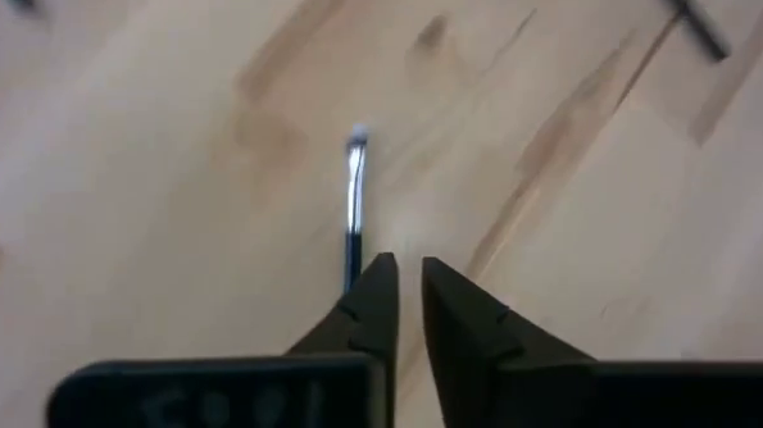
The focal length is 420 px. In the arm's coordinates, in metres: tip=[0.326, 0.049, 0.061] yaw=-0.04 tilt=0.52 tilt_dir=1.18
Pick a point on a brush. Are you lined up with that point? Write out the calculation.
Brush: pixel (354, 210)
Where the gripper would land: (377, 268)
Error right in the image ≈ -0.009 m
Error up in the image ≈ 0.023 m
Image right, in the arm's axes = (cos(yaw), sin(yaw)) = (cos(-0.04), sin(-0.04)) = (0.999, -0.040)
Image up, in the arm's axes = (-sin(yaw), cos(yaw)) = (0.040, 0.999)
Move = error right × image right + error up × image up = -0.009 × (0.999, -0.040) + 0.023 × (0.040, 0.999) = (-0.008, 0.023) m
Goal = tip + move = (0.326, 0.049) + (-0.008, 0.023) = (0.318, 0.072) m
Length of the move = √((-0.008)² + 0.023²) = 0.024 m
Lined up (within 0.02 m)? 0.024 ≥ 0.02, so no
